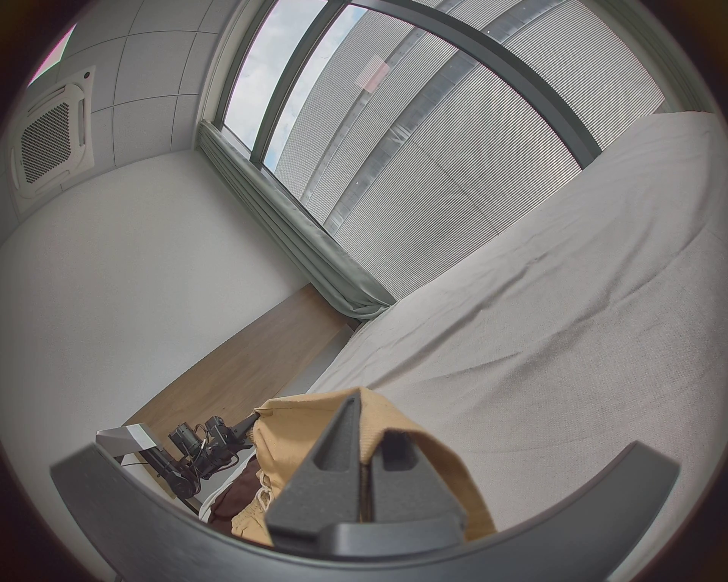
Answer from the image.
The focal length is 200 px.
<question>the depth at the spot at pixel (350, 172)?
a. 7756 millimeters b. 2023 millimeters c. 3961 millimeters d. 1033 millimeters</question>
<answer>d</answer>
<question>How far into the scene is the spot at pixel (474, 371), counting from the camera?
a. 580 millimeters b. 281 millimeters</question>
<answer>b</answer>
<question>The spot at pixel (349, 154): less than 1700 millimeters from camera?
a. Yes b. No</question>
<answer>a</answer>
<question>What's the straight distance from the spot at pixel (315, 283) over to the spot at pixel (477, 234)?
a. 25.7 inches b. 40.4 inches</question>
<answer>b</answer>
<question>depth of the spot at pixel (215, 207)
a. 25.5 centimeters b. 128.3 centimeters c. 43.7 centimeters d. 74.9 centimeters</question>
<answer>b</answer>
